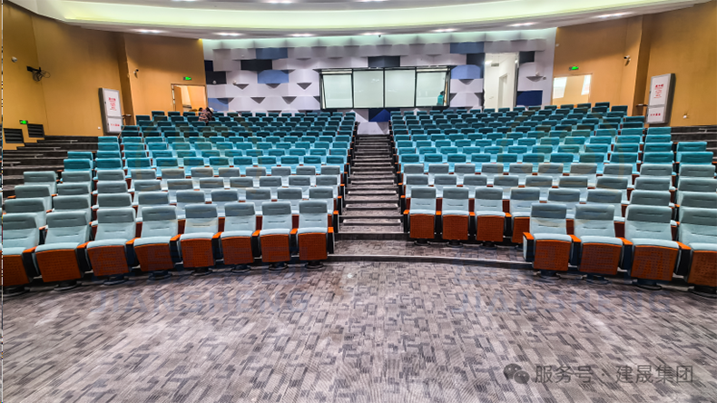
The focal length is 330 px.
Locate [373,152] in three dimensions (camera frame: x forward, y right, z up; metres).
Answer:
(6.80, 0.31, 1.03)

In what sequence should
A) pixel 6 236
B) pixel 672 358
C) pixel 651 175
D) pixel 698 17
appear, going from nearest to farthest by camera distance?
1. pixel 672 358
2. pixel 6 236
3. pixel 651 175
4. pixel 698 17

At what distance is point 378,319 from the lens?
7.81 feet

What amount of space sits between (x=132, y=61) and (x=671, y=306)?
35.5ft

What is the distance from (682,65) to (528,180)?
5598 millimetres

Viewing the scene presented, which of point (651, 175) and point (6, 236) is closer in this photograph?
point (6, 236)

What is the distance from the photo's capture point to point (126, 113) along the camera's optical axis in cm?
826

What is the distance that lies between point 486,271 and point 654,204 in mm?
1774

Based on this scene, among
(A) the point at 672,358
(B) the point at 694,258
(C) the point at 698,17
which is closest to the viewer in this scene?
(A) the point at 672,358

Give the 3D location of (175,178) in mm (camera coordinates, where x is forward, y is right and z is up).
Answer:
(4562, -2550, 323)

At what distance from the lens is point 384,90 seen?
918cm

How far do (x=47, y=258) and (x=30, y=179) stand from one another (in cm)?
217

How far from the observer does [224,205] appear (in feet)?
12.0

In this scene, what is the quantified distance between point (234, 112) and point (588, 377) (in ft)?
30.6

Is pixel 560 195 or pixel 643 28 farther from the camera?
pixel 643 28

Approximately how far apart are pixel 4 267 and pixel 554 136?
7.45 meters

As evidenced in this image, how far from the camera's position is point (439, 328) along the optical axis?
2268 millimetres

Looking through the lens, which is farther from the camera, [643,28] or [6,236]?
[643,28]

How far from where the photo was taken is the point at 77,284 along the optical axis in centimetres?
308

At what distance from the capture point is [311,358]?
1.99 metres

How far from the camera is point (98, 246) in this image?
10.1 ft

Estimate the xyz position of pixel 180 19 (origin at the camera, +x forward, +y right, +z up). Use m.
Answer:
(7.87, -4.29, 4.38)

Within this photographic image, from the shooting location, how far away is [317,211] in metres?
3.61
